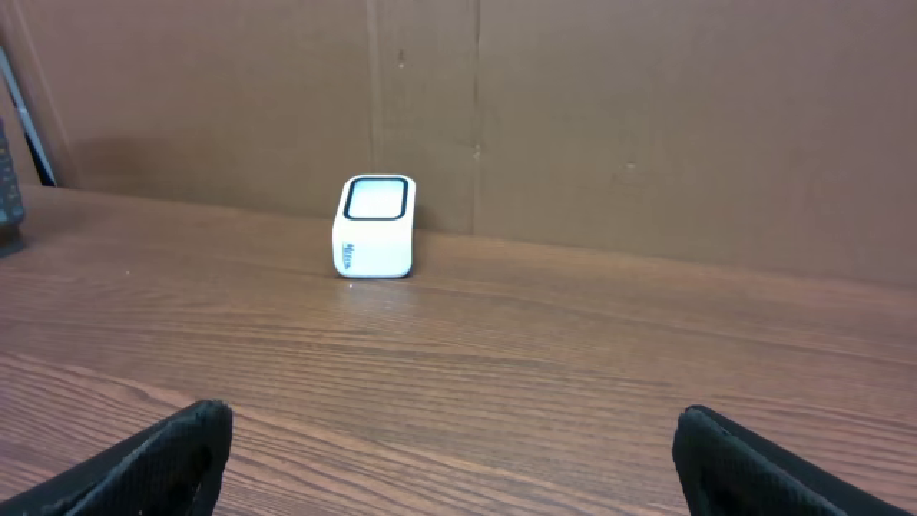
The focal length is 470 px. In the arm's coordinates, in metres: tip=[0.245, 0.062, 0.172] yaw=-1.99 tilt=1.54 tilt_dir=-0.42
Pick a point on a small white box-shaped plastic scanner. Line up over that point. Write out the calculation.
Small white box-shaped plastic scanner: at (374, 221)
Where the gripper would land: below the picture
Offset right in the picture ≈ -0.089 m
Offset up in the picture ≈ 0.419 m
Picture right, in the arm's axes = (cos(yaw), sin(yaw)) = (cos(-1.99), sin(-1.99)) = (-0.407, -0.913)
Picture up, in the arm's axes = (-sin(yaw), cos(yaw)) = (0.913, -0.407)
Move = offset right × picture right + offset up × picture up = -0.089 × (-0.407, -0.913) + 0.419 × (0.913, -0.407) = (0.419, -0.089) m
Goal = tip + move = (0.245, 0.062) + (0.419, -0.089) = (0.664, -0.027) m
Length of the move = √(0.419² + (-0.089)²) = 0.428 m
Lined up before moving (within 0.02 m)? 0.428 ≥ 0.02, so no
